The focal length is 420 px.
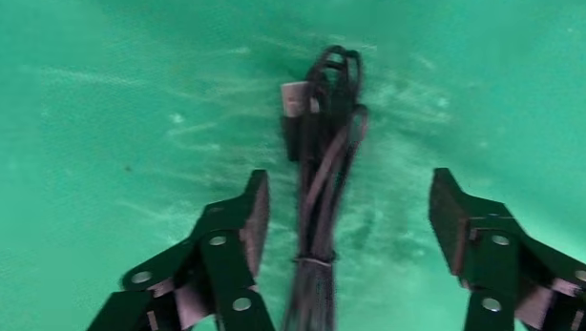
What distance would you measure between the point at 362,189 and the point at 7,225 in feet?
0.445

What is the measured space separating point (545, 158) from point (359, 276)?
0.105 metres

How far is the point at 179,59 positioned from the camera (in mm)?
156

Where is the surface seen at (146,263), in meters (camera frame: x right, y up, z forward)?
(-0.037, -0.025, 0.108)

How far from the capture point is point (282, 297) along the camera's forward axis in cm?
17.9

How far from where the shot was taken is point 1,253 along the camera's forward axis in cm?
16.1

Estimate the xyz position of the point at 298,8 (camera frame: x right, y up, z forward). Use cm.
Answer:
(0.2, 5.9, 15.9)

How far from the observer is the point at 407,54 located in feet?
0.554

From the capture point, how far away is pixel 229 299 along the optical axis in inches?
3.63

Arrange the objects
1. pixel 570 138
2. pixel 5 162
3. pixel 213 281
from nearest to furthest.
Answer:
pixel 213 281 → pixel 5 162 → pixel 570 138

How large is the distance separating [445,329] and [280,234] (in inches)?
3.89

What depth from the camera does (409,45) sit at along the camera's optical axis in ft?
0.552

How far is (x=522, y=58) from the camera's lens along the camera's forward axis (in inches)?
6.97

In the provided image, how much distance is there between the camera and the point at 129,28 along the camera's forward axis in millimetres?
152

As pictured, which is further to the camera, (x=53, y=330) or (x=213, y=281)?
(x=53, y=330)

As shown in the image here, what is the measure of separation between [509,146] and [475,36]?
0.052 metres

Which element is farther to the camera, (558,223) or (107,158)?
(558,223)

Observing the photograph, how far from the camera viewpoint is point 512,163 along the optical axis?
0.611ft

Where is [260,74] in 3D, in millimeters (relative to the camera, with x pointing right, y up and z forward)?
(-12, 35, 162)

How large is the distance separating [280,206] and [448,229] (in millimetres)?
69

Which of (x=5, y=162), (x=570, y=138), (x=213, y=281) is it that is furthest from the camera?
(x=570, y=138)

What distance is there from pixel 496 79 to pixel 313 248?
10.9cm
